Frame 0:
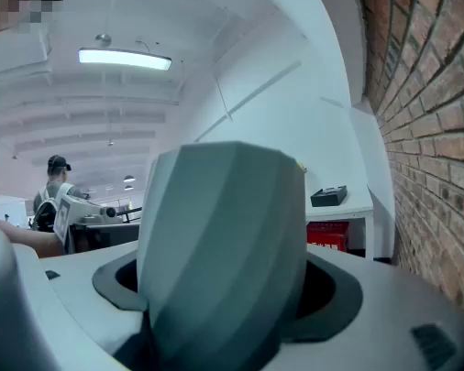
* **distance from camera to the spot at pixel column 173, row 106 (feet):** 9.9
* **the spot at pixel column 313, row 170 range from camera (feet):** 4.3
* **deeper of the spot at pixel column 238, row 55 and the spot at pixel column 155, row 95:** spot at pixel column 155, row 95
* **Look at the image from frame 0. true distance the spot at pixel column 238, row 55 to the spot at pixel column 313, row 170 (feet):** 5.7
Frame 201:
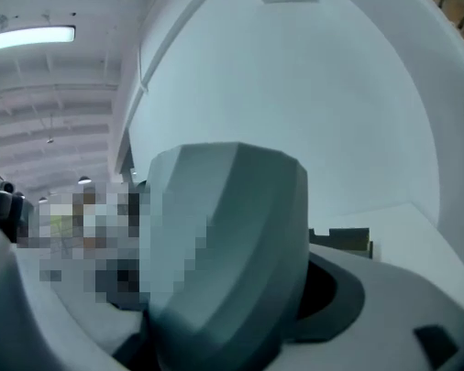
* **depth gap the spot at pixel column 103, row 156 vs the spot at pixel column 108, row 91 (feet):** 6.3
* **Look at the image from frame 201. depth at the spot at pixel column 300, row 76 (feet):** 1.1
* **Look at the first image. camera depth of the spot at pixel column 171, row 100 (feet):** 8.5
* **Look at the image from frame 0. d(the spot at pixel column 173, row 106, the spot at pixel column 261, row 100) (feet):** 8.6
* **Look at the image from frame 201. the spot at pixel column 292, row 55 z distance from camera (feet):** 1.0
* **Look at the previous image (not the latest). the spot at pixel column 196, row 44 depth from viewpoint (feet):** 4.4
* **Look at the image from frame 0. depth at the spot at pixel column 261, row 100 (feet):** 4.8
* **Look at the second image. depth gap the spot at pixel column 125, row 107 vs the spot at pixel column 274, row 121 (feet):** 3.4
